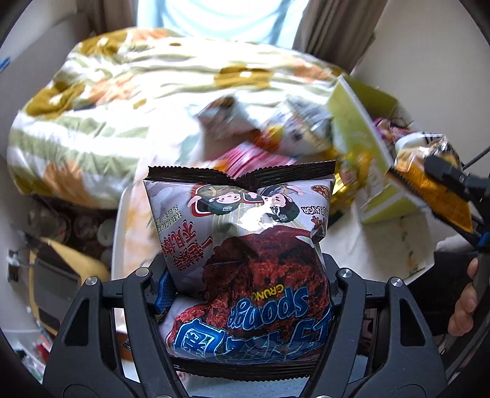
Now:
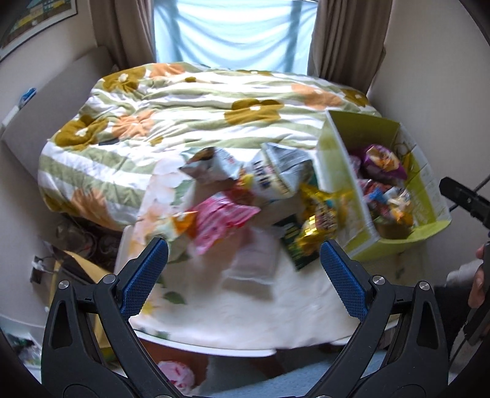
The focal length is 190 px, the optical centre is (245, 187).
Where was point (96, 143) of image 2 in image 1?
[71, 109]
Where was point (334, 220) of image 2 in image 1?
[356, 178]
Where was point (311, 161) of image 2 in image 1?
[332, 119]
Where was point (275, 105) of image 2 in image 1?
[265, 73]
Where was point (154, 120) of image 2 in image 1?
[135, 83]
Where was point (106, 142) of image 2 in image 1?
[82, 108]
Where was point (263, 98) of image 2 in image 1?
[253, 66]
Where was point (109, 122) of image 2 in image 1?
[86, 87]
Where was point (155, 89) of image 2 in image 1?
[136, 53]
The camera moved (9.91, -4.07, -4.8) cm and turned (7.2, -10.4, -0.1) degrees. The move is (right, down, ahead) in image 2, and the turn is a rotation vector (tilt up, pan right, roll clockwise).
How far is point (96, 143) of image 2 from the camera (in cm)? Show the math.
Same point in image 1: (71, 109)
Lens distortion: too large to triangulate
Depth by eye ≈ 72.8 cm
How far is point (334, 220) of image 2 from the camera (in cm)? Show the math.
Same point in image 1: (356, 178)
Lens distortion: too large to triangulate
Depth by eye ≈ 32.7 cm
